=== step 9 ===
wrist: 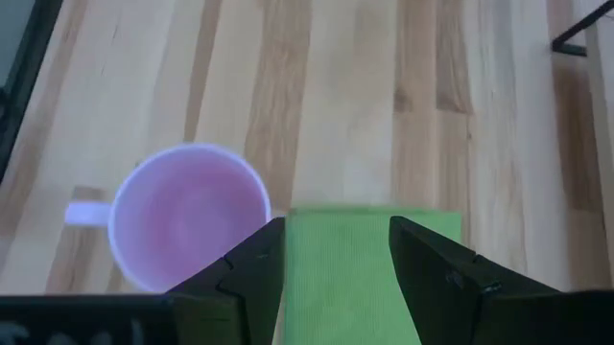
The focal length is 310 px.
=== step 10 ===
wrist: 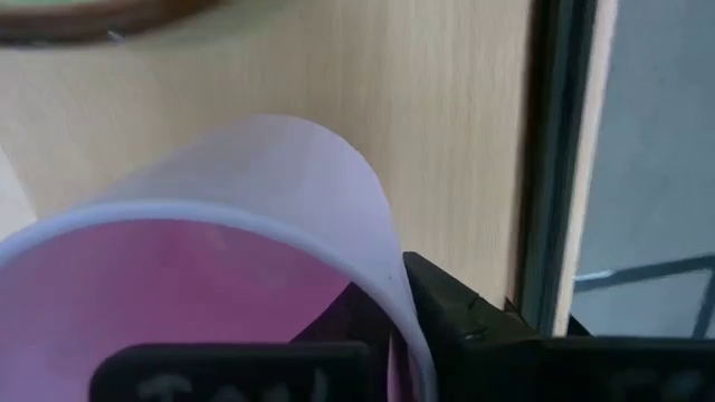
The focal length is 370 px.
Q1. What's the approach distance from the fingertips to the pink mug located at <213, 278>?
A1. 0.021 m

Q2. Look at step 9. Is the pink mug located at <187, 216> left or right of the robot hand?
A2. left

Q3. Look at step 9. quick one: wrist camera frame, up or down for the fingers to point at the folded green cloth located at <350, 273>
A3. down

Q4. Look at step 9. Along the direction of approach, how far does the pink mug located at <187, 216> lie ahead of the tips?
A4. 0.134 m

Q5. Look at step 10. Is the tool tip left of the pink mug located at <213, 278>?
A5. no

